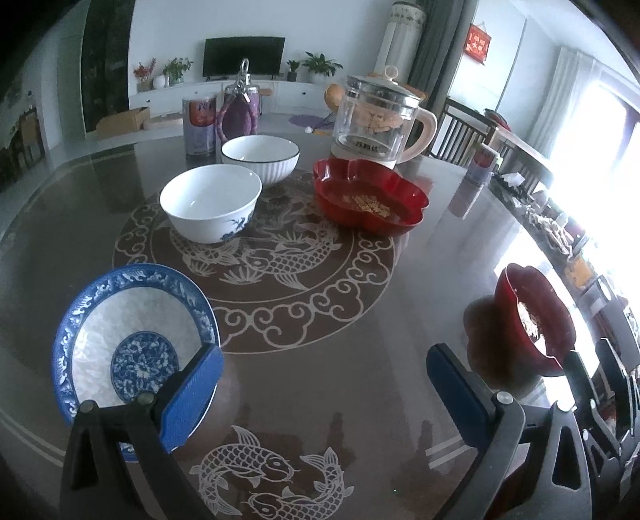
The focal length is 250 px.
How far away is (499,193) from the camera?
2.404 feet

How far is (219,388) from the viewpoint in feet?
0.535

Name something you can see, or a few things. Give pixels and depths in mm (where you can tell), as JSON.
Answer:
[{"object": "tin can", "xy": [199, 126], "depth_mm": 334}, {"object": "glass kettle", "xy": [378, 120]}, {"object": "dark glossy table", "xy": [340, 380], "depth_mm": 187}, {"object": "purple bottle", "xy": [239, 112], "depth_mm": 334}, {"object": "ribbed white bowl", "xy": [260, 158]}, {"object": "blue-patterned bowl", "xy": [120, 328], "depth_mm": 154}]

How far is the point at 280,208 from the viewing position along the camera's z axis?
0.317 meters

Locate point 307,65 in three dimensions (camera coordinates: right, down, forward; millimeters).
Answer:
(-182, -2274, 1959)

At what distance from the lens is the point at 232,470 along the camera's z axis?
0.124 metres

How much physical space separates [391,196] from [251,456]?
39.1cm

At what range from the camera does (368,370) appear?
197 mm

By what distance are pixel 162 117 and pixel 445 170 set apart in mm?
2796

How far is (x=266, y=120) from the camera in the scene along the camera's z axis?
2.052 meters

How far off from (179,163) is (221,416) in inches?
16.50

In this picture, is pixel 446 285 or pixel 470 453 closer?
pixel 470 453

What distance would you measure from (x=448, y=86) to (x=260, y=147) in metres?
2.398

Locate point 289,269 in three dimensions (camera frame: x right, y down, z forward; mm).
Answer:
(-35, -5, 252)

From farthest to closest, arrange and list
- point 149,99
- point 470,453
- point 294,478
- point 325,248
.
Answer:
1. point 149,99
2. point 325,248
3. point 470,453
4. point 294,478

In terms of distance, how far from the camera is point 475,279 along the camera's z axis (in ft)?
1.000

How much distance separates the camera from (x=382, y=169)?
0.381 metres

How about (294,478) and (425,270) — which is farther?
(425,270)
